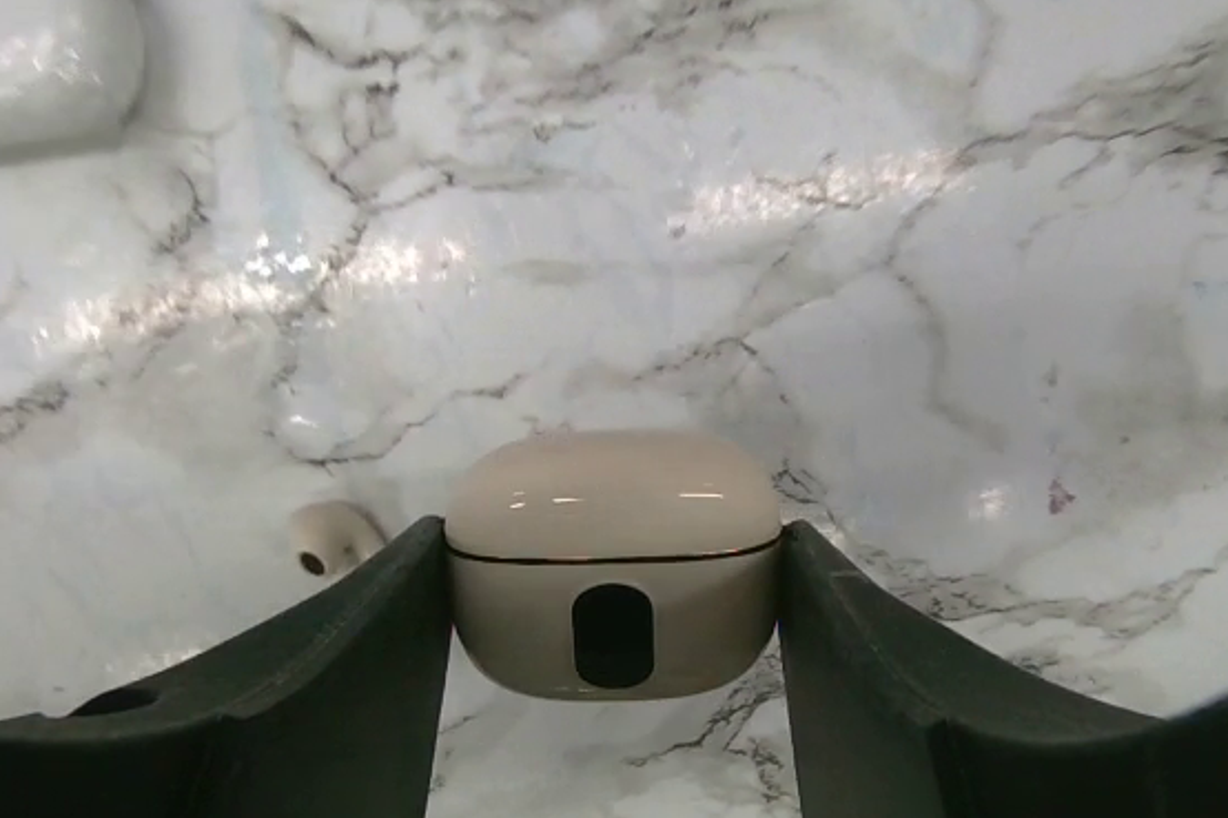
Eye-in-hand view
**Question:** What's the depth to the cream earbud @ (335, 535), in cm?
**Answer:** about 19.4 cm

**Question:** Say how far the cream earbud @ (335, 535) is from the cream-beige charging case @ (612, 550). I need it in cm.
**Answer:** about 9.3 cm

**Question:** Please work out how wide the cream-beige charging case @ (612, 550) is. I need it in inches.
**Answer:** about 1.9 in

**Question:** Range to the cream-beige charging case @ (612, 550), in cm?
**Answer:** about 12.7 cm

